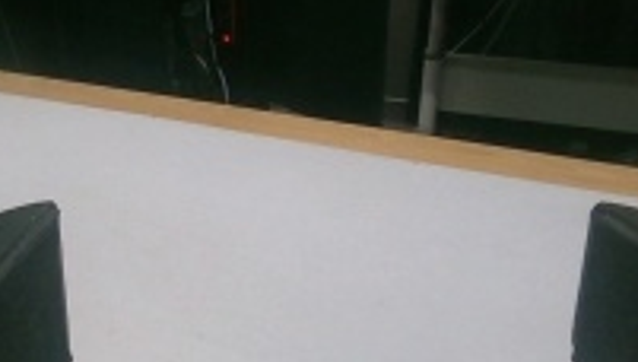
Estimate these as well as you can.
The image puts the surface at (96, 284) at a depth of 12 inches.
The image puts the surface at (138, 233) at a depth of 14 inches.
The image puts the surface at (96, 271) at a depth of 13 inches.
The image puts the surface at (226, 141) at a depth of 19 inches.
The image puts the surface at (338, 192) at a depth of 16 inches.
